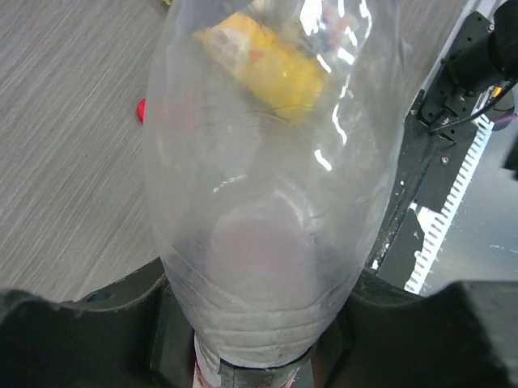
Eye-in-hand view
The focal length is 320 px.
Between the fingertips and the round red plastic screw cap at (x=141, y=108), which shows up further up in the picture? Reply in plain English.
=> In the picture, the round red plastic screw cap at (x=141, y=108) appears further up.
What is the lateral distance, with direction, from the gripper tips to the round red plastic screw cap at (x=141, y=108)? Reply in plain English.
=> With respect to the gripper tips, the lateral displacement of the round red plastic screw cap at (x=141, y=108) is 12.2cm to the left.
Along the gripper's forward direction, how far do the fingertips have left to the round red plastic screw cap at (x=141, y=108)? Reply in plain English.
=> The approach depth from the fingertips to the round red plastic screw cap at (x=141, y=108) is about 20.9cm.
